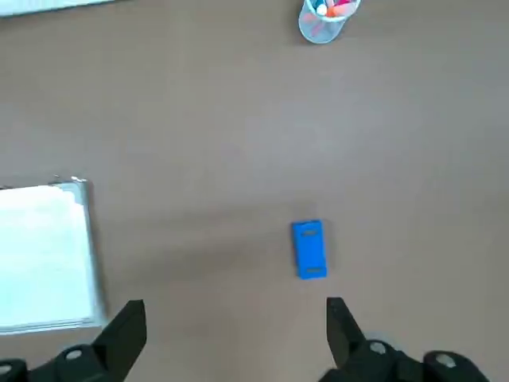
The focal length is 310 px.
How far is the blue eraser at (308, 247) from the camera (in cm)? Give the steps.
True size ~ 10.9 cm
Edges: (306, 221), (312, 277)
Apparent size = sqrt((312 - 306)**2 + (277 - 221)**2) = 56 px
Depth = focal length * true size / apparent size = 310 * 10.9 / 56 = 60.3 cm
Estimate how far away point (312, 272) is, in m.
0.59
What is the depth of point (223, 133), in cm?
60.3
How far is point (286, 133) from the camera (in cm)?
60.0
